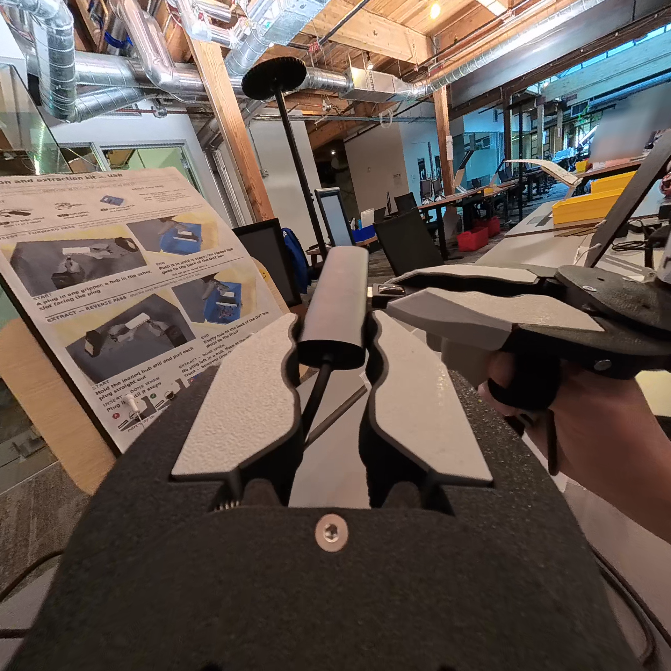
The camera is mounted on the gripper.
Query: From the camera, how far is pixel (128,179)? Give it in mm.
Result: 460 mm
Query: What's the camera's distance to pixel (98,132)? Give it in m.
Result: 2.930 m
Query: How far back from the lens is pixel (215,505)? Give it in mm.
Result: 58 mm
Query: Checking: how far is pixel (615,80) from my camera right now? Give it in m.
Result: 4.774 m
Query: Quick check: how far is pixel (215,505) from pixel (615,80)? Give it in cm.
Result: 800.3 cm
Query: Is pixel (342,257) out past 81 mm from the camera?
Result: yes
